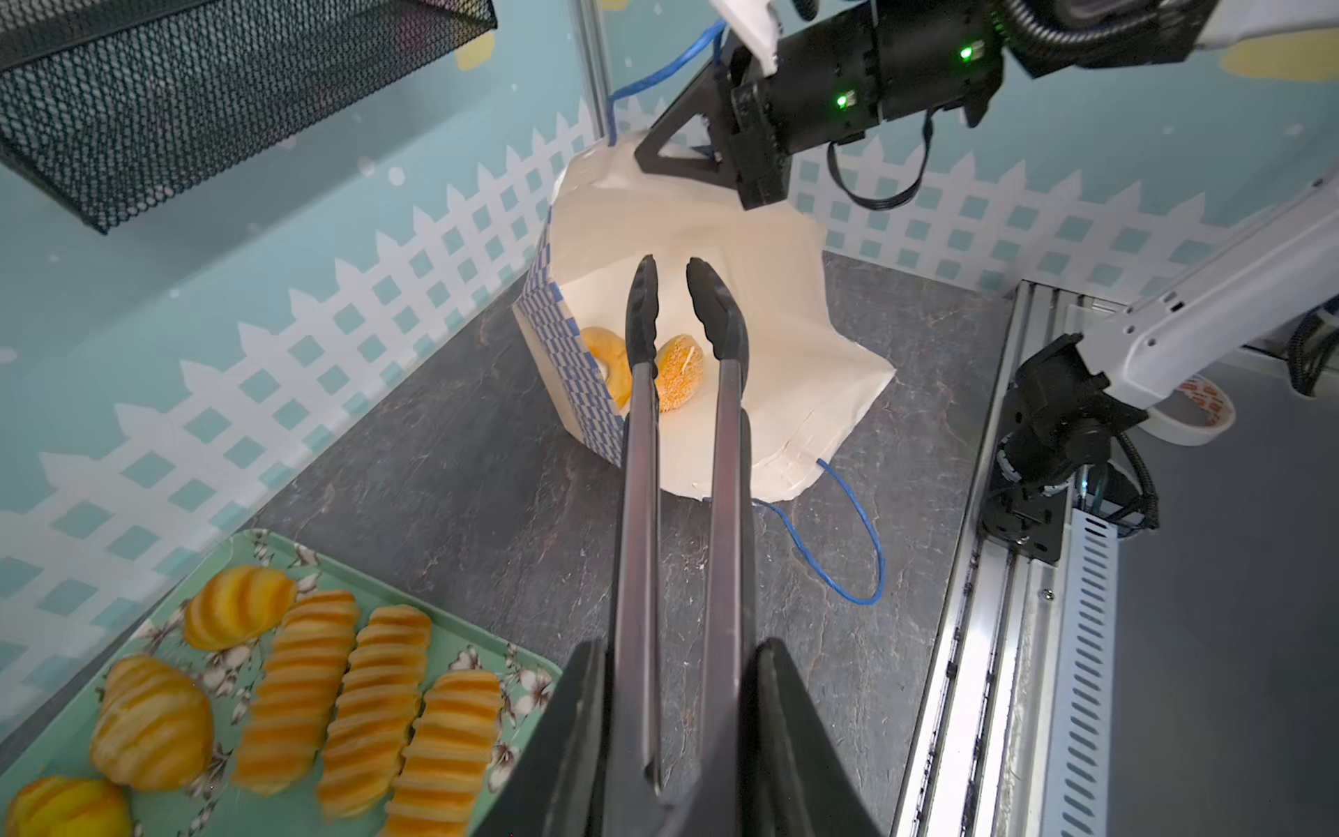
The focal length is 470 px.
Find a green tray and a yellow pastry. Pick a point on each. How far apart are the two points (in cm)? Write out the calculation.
Green tray: pixel (206, 809), depth: about 38.1 cm
Yellow pastry: pixel (314, 640), depth: about 41.8 cm
Difference across the image: about 12.5 cm
Depth difference = 41.8 - 38.1 = 3.7 cm
Distance = sqrt(difference across the image^2 + depth difference^2) = sqrt(12.5^2 + 3.7^2) = 13.0 cm
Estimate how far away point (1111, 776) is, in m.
0.355
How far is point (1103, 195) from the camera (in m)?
0.572
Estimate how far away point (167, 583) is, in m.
0.532
